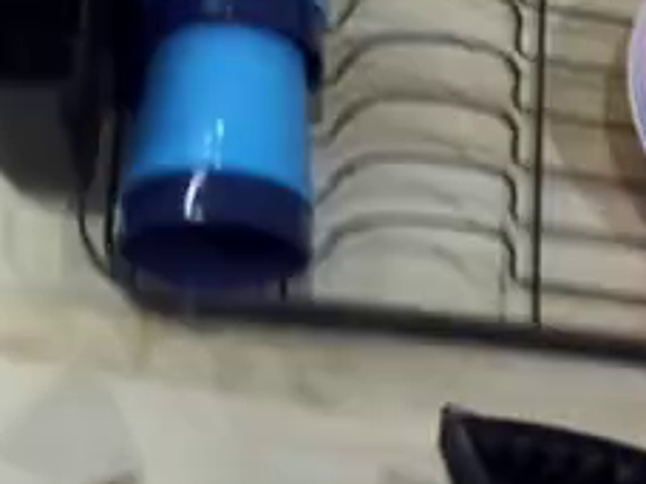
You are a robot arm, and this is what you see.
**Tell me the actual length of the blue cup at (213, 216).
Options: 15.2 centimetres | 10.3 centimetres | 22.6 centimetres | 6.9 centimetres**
10.3 centimetres

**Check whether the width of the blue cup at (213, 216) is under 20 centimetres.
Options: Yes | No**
Yes

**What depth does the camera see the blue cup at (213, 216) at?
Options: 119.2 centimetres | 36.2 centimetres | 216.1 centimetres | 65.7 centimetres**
36.2 centimetres

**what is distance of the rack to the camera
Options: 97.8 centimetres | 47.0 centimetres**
47.0 centimetres

